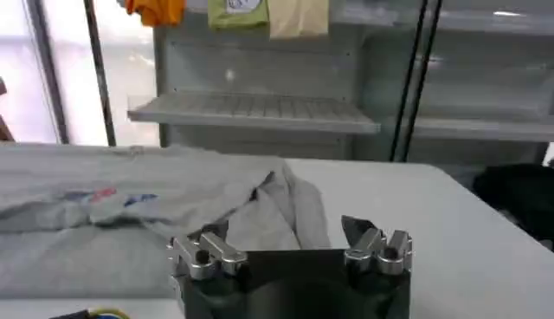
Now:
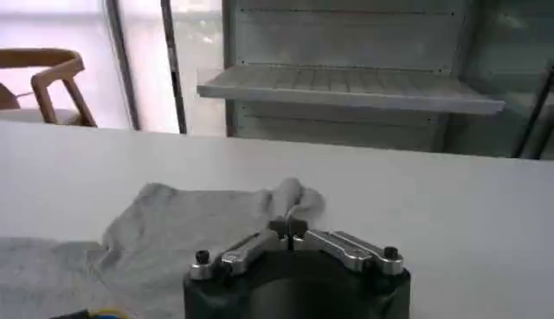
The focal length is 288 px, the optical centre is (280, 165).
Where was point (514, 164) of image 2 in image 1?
[339, 163]
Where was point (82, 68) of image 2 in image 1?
[4, 92]
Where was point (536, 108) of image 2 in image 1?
[396, 129]
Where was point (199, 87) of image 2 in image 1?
[131, 111]
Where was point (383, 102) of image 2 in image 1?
[290, 124]
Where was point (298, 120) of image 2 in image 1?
[227, 141]
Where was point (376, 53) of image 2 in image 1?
[292, 83]
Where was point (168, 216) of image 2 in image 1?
[88, 200]
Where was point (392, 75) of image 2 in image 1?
[303, 102]
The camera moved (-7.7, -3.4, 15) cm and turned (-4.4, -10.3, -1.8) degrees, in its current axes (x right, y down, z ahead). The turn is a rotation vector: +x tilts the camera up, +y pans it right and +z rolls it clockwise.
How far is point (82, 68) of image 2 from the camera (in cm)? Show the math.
Same point in image 1: (4, 92)
Lens distortion: small
Without the rotation = (4, 92) rotated by (4.4, 10.3, 1.8) degrees = (87, 73)
Parallax in x = 87 - 82 = 5 px, too small to triangulate
Estimated depth ~ 136.5 cm
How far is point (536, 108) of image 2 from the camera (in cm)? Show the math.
Same point in image 1: (396, 129)
Lens distortion: small
Without the rotation = (396, 129) rotated by (4.4, 10.3, 1.8) degrees = (465, 107)
Parallax in x = 465 - 536 = -71 px
Pixels from centre = 465 - 280 = 185 px
Depth = (focal length * move right - pixels from centre * move ahead) / parallax = (288 * (-7.7) - 185 * 15) / (-71) = (-2217.6 - 2775) / (-71) = -4992.6 / (-71) = 70.3 cm
